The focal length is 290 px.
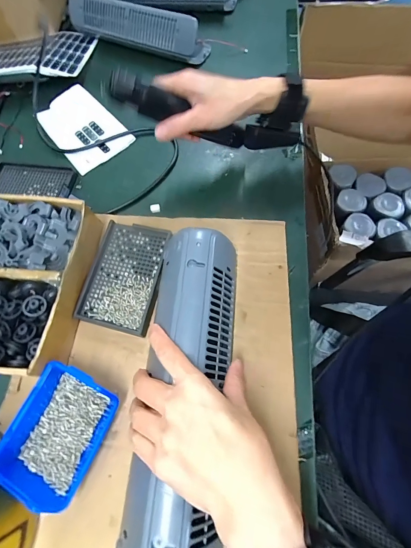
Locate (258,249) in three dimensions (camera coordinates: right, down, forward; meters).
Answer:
(0.067, -0.035, 0.391)

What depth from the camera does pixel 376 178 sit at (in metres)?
0.85

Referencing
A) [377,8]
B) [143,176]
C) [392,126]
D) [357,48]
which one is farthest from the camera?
[357,48]

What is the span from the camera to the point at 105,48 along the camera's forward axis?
1.777 ft

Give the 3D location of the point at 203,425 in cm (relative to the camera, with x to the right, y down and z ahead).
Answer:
(-0.3, 10.7, 23.0)

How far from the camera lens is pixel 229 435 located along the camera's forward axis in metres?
0.23

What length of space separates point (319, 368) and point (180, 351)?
258 mm

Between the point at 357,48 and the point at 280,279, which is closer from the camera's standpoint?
the point at 280,279

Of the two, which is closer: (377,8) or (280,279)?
(280,279)

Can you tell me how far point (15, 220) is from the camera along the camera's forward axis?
33.6cm

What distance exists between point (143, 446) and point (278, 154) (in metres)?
0.40

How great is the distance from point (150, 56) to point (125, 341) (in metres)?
0.53

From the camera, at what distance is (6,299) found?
12.71 inches

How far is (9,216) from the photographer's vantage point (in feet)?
1.10

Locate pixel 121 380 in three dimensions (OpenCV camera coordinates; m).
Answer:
(-0.099, 0.120, 0.349)

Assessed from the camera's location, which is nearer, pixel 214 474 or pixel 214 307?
pixel 214 474

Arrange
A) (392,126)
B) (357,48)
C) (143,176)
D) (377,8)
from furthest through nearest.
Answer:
(357,48) > (377,8) > (143,176) > (392,126)

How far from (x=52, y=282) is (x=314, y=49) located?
114.8 centimetres

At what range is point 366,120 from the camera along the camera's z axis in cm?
33.7

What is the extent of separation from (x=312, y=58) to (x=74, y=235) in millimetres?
1113

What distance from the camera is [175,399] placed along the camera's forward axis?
24.1 centimetres

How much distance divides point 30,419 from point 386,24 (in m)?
1.30

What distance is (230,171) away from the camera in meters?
0.43
